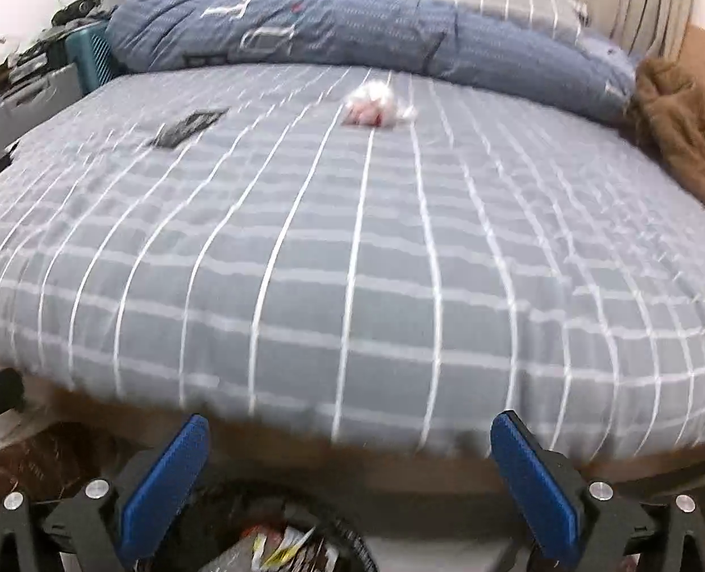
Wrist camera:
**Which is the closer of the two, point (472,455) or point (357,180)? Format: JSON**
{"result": "point (472,455)"}

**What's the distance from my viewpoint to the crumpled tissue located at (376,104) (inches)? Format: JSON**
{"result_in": 14.7}

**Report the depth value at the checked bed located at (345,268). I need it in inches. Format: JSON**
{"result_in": 8.1}

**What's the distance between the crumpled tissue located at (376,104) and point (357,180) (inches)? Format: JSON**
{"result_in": 5.7}

